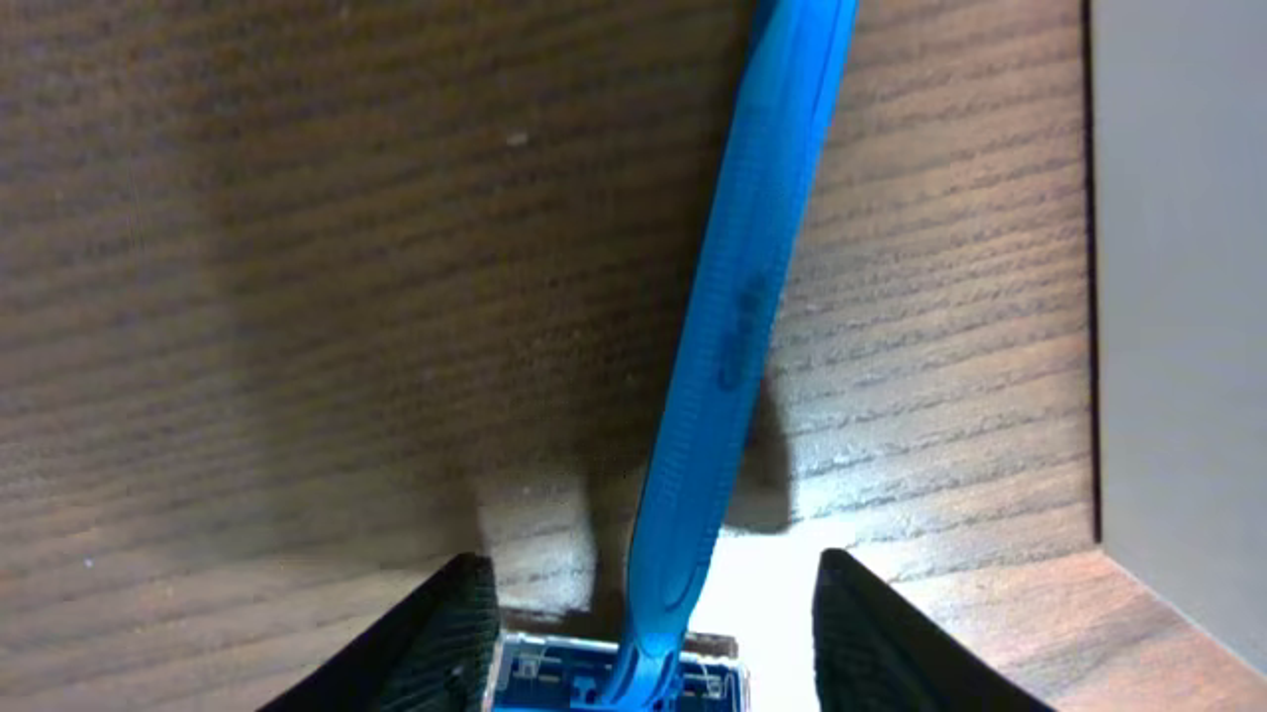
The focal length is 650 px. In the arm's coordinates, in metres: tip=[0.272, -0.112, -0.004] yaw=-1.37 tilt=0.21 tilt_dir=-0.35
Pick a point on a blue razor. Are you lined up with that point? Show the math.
Blue razor: pixel (723, 356)
Going straight down, the gripper lands at: (631, 584)
Error right in the image ~ 0.011 m
Error up in the image ~ 0.037 m
Image right, in the arm's axes = (cos(yaw), sin(yaw)) = (cos(-1.37), sin(-1.37)) = (0.199, -0.980)
Image up, in the arm's axes = (-sin(yaw), cos(yaw)) = (0.980, 0.199)
Move = error right * image right + error up * image up = 0.011 * (0.199, -0.980) + 0.037 * (0.980, 0.199) = (0.038, -0.003) m
Target = tip + move = (0.272, -0.112) + (0.038, -0.003) = (0.310, -0.115) m
Distance to move = sqrt(0.038**2 + (-0.003)**2) = 0.038 m
Lined up (within 0.02 m)? 0.038 >= 0.02, so no
